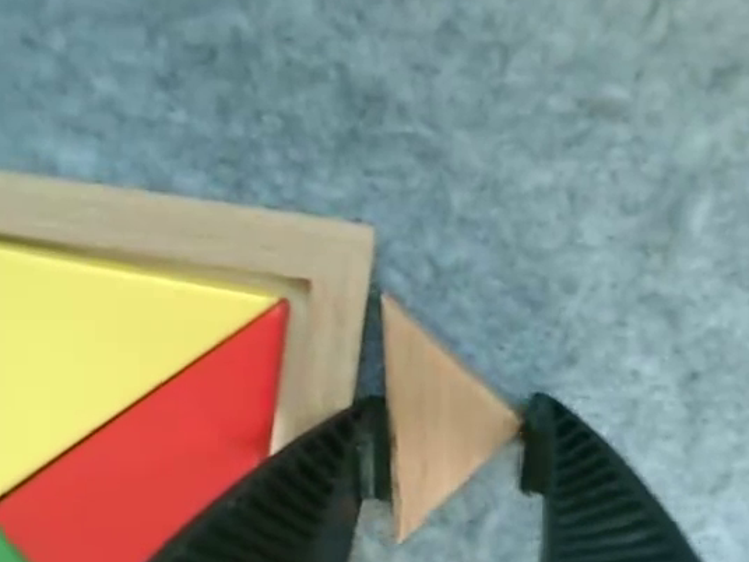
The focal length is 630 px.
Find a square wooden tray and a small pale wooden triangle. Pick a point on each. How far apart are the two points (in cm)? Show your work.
Square wooden tray: at (329, 262), depth ≈ 10.7 cm
Small pale wooden triangle: at (436, 380), depth ≈ 11.5 cm
Gap across the image ≈ 2.8 cm
Depth gap = 11.5 - 10.7 = 0.8 cm
Distance = √(gap across the image² + depth gap²) = √(2.8² + 0.8²) = 2.9 cm
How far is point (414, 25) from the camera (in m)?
0.107
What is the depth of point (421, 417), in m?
0.115
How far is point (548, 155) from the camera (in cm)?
11.2
